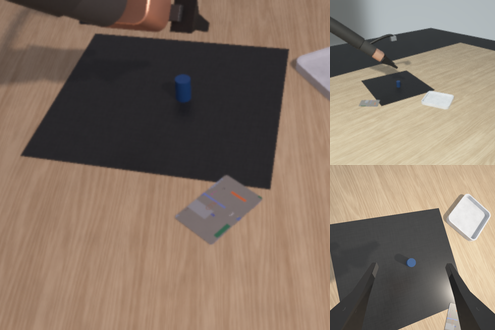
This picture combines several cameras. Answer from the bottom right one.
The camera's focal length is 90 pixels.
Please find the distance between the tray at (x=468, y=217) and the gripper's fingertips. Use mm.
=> about 275 mm
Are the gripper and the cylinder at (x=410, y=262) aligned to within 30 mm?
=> no
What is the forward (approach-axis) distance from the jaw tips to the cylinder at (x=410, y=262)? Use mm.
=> about 55 mm
